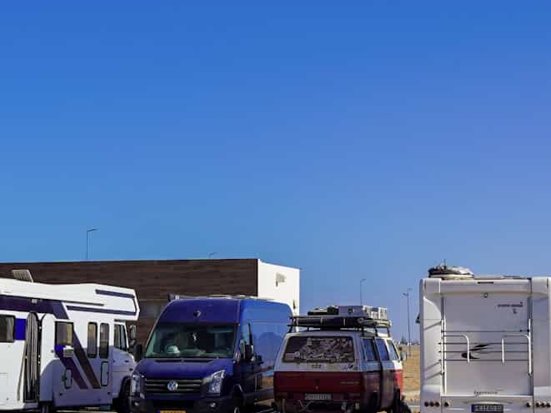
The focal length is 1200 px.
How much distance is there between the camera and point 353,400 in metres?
21.9

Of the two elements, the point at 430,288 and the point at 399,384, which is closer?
the point at 430,288

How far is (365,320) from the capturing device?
76.1ft

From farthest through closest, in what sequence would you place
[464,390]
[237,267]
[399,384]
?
[237,267]
[399,384]
[464,390]

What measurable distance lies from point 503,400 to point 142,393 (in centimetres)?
627

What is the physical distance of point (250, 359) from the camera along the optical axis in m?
23.1

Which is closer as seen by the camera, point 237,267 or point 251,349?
point 251,349

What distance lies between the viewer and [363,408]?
2214cm

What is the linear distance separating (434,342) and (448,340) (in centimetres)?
23

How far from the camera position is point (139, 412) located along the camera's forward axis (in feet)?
70.2

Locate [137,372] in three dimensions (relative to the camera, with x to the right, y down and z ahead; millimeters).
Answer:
(-2517, 3049, 21796)

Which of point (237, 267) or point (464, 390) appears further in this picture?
point (237, 267)

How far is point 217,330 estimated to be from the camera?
74.4 ft

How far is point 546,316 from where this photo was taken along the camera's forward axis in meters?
20.1

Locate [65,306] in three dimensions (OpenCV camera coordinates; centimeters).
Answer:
(-431, 207, 2433)

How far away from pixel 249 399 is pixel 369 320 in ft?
9.19

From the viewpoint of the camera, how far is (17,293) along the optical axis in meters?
22.5

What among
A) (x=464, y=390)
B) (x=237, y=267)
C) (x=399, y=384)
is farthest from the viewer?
(x=237, y=267)

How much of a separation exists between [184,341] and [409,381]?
29010mm

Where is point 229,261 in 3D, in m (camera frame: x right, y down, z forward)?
(-1.36, 1.64, 35.31)

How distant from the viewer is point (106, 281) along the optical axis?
36.8 meters

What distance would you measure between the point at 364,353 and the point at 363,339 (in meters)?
0.28

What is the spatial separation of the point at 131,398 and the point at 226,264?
12096 mm
